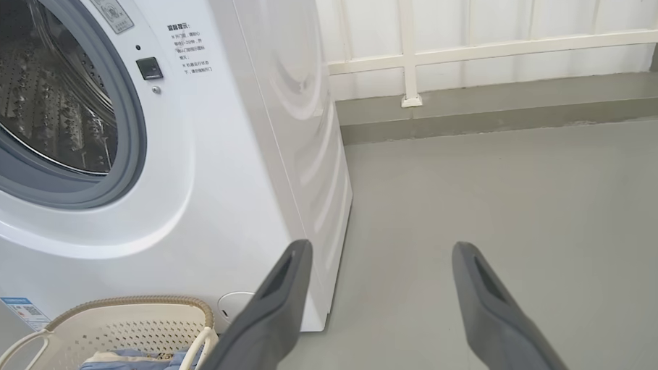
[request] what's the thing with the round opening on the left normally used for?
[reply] It's used for washing clothes.
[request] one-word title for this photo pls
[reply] Laundry
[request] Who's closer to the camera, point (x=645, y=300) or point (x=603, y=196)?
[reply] Of the two, point (x=645, y=300) and point (x=603, y=196), the one nearest the camera is point (x=645, y=300).
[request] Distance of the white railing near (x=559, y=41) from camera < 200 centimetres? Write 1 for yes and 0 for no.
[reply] 1
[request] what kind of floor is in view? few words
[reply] Smooth, plain grey floor
